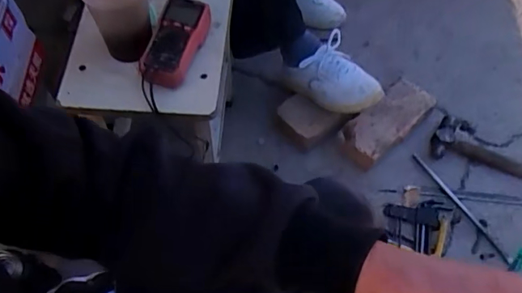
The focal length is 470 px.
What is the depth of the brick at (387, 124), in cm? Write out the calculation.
Endpoints: (347, 157), (424, 90)
Real size ≈ 22.9 cm
Apparent size = √((424 − 347)² + (157 − 90)²) = 102 px
Depth = focal length × real size ÷ apparent size = 470 × 22.9 ÷ 102 = 105.5 cm
